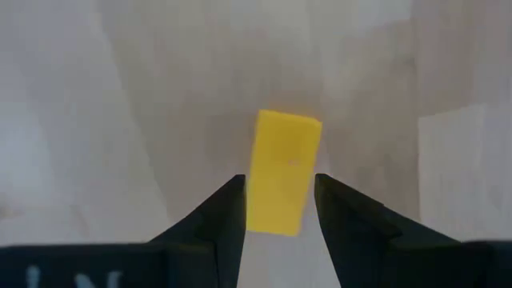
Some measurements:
Query: What's the left-right separation from the fingertips to the yellow block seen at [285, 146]?
Result: In the left-right direction, the yellow block is displaced from the claw by 0.003 m to the right.
Query: Tell me the along-axis distance from the gripper's tips to the yellow block.
Result: The gripper's remaining advance to be level with the yellow block is 0.011 m.
Query: Relative to the claw's center line in the wrist camera, how far up or down is the yellow block?
Result: On the wrist cam picture, the yellow block is away from where the fingers aim, vertically, by 0.014 m up.
